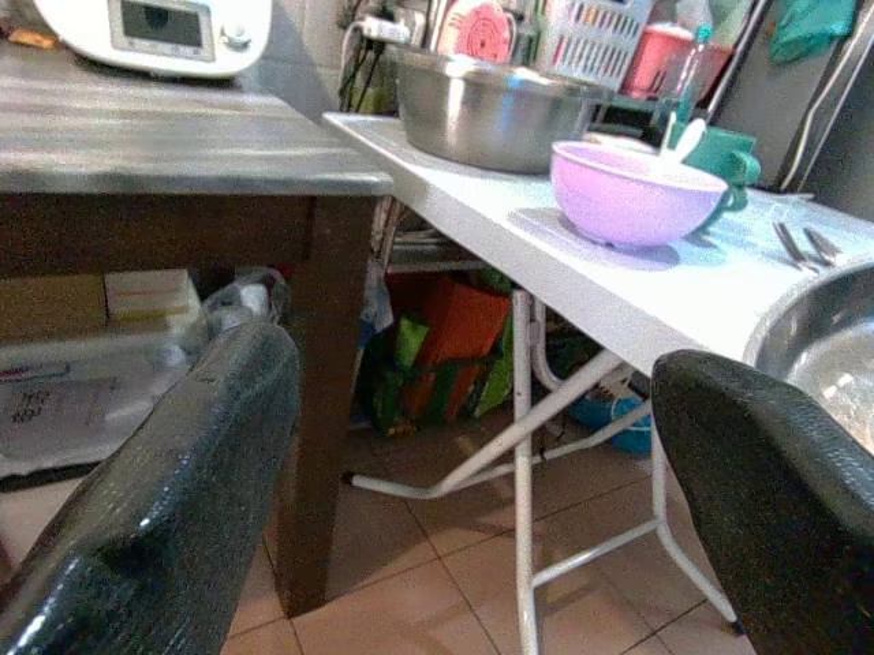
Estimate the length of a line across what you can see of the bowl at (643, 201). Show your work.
True span ≈ 12.7 cm
Endpoints: (553, 183), (709, 215)
Span in pixels = √((709 - 553)² + (215 - 183)²) = 159 px
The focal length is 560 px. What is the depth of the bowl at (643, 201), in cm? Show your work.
Distance from the camera = focal length · true span / span in pixels = 560 · 12.7 / 159 = 44.7 cm
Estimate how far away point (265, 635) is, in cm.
84.6
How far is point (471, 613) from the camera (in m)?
0.930
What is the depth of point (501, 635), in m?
0.906
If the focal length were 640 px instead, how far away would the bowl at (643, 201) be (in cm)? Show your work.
Distance from the camera = focal length · true span / span in pixels = 640 · 12.7 / 159 = 51.1 cm
